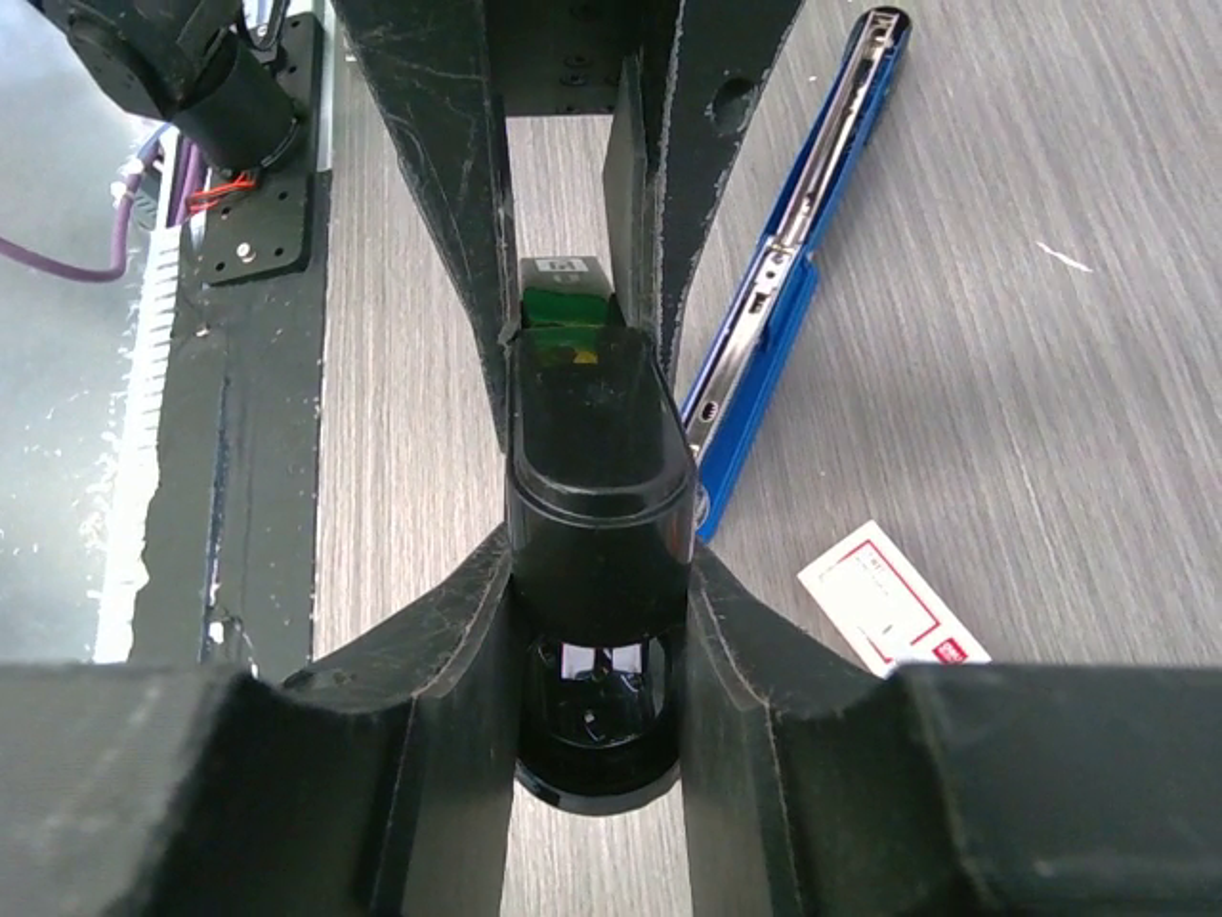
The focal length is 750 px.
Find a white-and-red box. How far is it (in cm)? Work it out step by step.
Location: (871, 593)
Opposite edges: (855, 650), (929, 587)
Span in pixels = √((929 − 855)² + (650 − 587)²) = 97 px
Actual span ≈ 3.8 cm
Distance from the camera = focal length × actual span / span in pixels = 750 × 3.8 / 97 = 29.4 cm
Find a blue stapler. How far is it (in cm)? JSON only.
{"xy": [736, 383], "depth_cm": 31.9}
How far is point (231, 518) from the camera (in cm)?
39.2
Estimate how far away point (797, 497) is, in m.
0.328
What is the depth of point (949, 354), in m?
0.331
